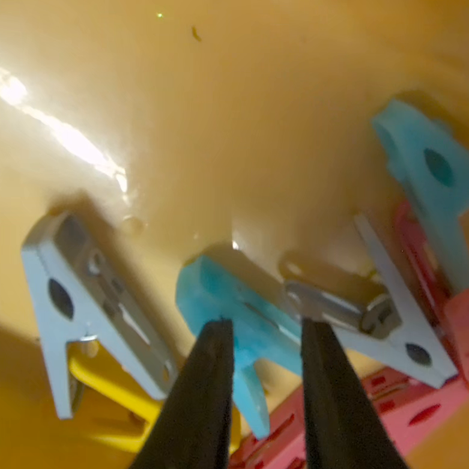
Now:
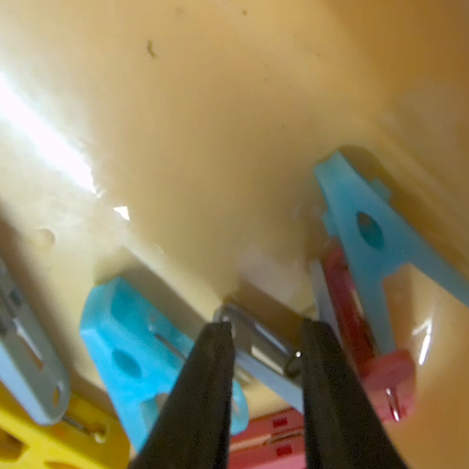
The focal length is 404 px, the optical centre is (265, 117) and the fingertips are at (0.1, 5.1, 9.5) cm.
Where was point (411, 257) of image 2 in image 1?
out of view
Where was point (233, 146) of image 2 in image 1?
[289, 107]
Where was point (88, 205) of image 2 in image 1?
[166, 191]
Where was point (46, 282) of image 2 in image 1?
[140, 268]
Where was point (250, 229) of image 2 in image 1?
[316, 189]
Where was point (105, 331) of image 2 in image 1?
[199, 306]
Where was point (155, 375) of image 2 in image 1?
[251, 342]
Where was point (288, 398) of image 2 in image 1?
[376, 356]
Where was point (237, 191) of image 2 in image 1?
[299, 150]
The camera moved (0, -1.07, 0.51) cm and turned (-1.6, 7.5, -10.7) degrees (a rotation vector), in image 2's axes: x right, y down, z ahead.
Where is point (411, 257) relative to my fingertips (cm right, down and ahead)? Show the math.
Same point in image 1: out of view, so can't triangulate
Depth by eye ≈ 10.2 cm
Right of the camera ≈ 3.7 cm
Down from the camera ≈ 3.3 cm
Offset = (right, down, depth) − fingertips = (3.7, 3.3, 10.2) − (0.1, 5.1, 9.5) = (3.6, -1.8, 0.7) cm
Between the fingers? maybe
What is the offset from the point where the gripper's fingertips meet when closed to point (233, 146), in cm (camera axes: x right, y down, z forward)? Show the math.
Same point in image 1: (289, 107)
Lens distortion: small
Without the rotation = (289, 107) rotated by (1.6, -7.5, 10.7) degrees = (239, 95)
Disparity in y = 95 − 146 = -51 px
Pixels from centre = 95 − 117 = -22 px
Depth = (focal length × move down − pixels from centre × move ahead) ÷ disparity = (404 × (-1.07) − (-22) × 0.51) ÷ (-51) = (-432.28 − (-11.22)) ÷ (-51) = -421.06 ÷ (-51) = 8.3 cm
Right of the camera = (x − centre x) × depth ÷ focal length = (233 − 265) × 8.3 ÷ 404 = -0.7 cm
Down from the camera = (y − centre y) × depth ÷ focal length = (146 − 117) × 8.3 ÷ 404 = 0.6 cm
Offset = (right, down, depth) − fingertips = (-0.7, 0.6, 8.3) − (0.1, 5.1, 9.5) = (-0.8, -4.5, -1.2) cm
Between the fingers? no
